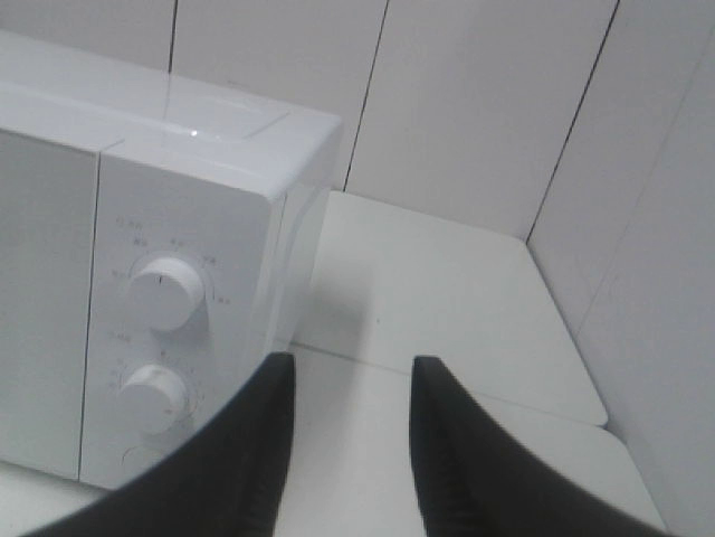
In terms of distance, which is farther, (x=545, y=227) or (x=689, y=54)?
(x=545, y=227)

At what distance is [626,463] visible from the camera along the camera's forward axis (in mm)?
508

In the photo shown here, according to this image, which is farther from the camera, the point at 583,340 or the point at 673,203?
the point at 583,340

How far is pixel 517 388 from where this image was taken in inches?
23.01

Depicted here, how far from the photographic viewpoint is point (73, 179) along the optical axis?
0.288 metres

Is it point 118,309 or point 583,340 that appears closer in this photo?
point 118,309

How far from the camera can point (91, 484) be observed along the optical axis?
0.393 meters

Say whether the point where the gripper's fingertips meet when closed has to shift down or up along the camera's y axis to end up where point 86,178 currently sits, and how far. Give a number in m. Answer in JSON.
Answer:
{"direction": "up", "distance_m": 0.067}

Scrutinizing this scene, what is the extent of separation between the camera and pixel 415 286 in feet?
2.483

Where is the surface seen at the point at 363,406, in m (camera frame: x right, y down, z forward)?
(0.005, 0.146, 0.518)

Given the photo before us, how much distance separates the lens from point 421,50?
886mm

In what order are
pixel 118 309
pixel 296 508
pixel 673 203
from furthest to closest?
pixel 673 203
pixel 296 508
pixel 118 309

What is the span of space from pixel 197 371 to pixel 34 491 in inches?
6.57

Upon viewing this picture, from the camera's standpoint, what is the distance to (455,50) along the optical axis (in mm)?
880

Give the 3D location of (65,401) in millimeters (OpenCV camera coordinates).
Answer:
(-181, 94, 350)

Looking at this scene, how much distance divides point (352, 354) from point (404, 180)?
45.3cm

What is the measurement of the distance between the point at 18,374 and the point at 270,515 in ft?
1.051

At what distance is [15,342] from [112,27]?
2.454 feet

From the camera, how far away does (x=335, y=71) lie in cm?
91.2

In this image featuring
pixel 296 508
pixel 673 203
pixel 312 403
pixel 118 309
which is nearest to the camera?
pixel 118 309

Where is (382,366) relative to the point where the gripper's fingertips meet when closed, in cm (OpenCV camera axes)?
(2.5, 9.1, 45.7)

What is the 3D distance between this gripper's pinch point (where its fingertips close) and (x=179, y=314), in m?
0.205

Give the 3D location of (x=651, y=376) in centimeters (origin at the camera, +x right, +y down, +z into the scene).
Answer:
(29.4, 12.8, 56.5)

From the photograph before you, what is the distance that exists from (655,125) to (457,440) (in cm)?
67.3

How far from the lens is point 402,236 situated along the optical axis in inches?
36.14

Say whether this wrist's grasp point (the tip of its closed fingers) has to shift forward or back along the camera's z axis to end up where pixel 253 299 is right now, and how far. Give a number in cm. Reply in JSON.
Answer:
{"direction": "forward", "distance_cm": 18.7}

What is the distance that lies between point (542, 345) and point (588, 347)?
7.3 cm
